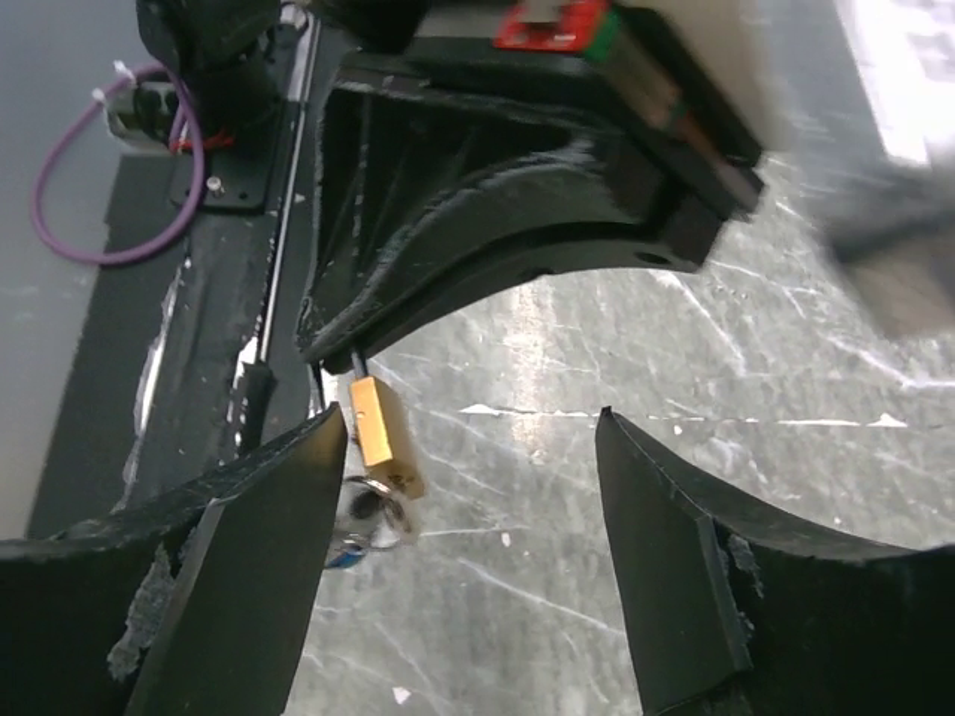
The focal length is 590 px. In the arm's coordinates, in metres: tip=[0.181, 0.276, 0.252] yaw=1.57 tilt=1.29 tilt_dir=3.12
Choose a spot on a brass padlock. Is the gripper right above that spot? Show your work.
Brass padlock: at (390, 461)
Going straight down, the gripper lands at: (446, 538)
Gap right in the image ≈ -0.018 m
Gap up in the image ≈ -0.009 m, after correcting for the viewing angle (in raw pixels, the point is above the landing spot)
Image right, in the arm's axes = (cos(yaw), sin(yaw)) = (cos(1.57), sin(1.57)) = (0.001, 1.000)
Image up, in the arm's axes = (-sin(yaw), cos(yaw)) = (-1.000, 0.001)
Move = gap right × image right + gap up × image up = -0.018 × (0.001, 1.000) + (-0.009) × (-1.000, 0.001) = (0.009, -0.018) m
Goal = tip + move = (0.181, 0.276) + (0.009, -0.018) = (0.190, 0.258) m
Length of the move = √(0.009² + (-0.018)²) = 0.02012 m
Lined up (within 0.02 m)? 0.02012 ≥ 0.02, so no
